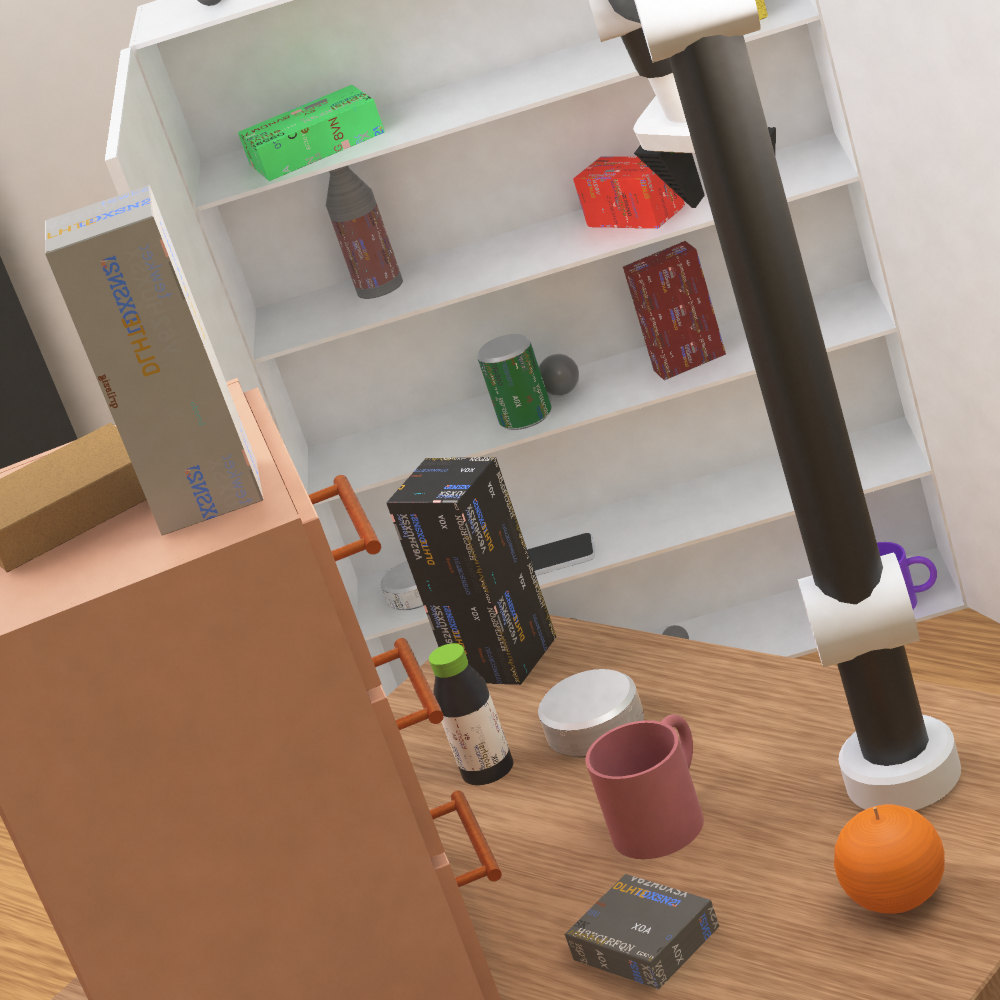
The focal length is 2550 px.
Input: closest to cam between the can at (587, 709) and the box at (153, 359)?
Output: the box
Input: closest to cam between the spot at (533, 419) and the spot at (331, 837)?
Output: the spot at (331, 837)
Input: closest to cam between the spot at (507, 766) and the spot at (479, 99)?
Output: the spot at (507, 766)
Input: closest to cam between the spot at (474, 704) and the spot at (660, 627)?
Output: the spot at (474, 704)
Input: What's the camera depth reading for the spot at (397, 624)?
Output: 3.49 m
